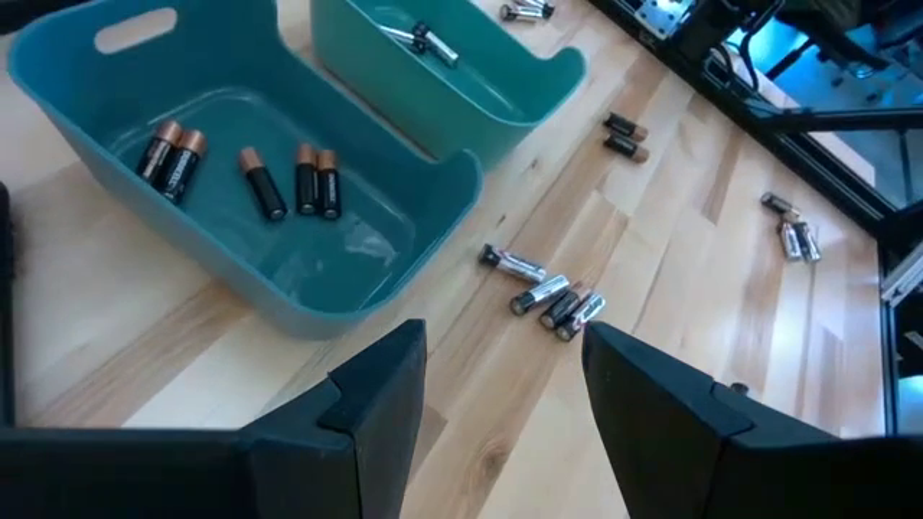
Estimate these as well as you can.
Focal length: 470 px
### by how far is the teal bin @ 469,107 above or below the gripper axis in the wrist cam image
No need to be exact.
Up by 5cm.

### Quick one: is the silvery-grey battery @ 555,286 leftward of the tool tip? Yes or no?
No.

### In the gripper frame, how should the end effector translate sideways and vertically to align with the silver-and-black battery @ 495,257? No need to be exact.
Right by 1cm, down by 6cm.

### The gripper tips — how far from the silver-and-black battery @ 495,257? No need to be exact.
23cm.

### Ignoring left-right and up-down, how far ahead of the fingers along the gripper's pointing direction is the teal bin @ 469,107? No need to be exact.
22cm.

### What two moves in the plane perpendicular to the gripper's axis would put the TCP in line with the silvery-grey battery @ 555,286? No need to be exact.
Right by 6cm, down by 8cm.

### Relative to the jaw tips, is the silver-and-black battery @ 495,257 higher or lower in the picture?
Higher.

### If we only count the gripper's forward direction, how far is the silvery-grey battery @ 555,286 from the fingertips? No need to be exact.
22cm.

